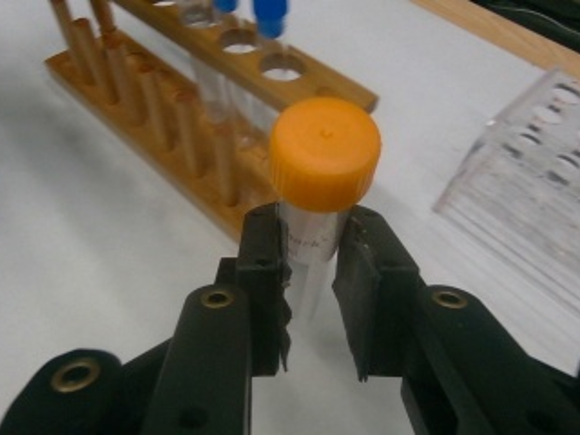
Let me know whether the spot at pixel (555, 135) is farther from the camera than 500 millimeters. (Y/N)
N
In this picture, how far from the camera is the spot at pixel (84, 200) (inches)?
Roughly 9.4 inches from the viewpoint.
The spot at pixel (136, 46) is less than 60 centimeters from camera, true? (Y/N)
Y
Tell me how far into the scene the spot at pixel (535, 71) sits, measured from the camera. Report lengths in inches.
Looks like 14.0 inches.
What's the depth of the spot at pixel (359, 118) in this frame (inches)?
2.4 inches from the camera.
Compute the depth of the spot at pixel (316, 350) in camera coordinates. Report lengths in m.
Looks like 0.199 meters.
